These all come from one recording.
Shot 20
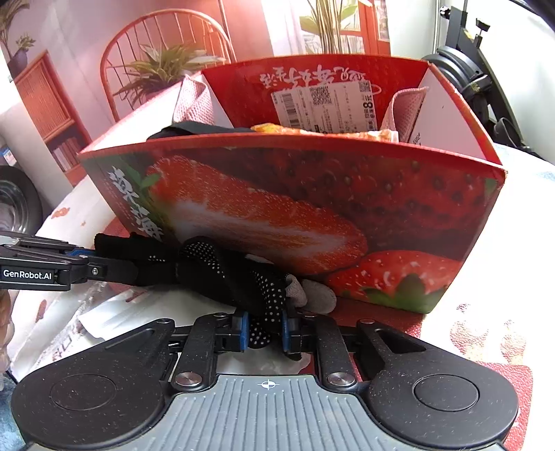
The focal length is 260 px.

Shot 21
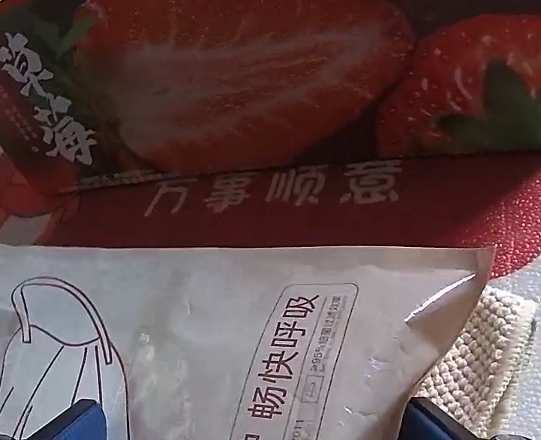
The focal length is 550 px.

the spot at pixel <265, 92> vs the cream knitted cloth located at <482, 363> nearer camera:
The cream knitted cloth located at <482, 363>.
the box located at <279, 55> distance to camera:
9.0 inches.
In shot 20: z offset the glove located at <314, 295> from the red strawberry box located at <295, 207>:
1.9 inches.
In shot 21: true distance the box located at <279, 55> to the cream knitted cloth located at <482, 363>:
5.8 inches.
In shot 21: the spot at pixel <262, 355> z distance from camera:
5.1 inches.
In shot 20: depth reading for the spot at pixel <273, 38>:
22.4 inches.
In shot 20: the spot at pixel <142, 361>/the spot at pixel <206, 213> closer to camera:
The spot at pixel <142, 361>.
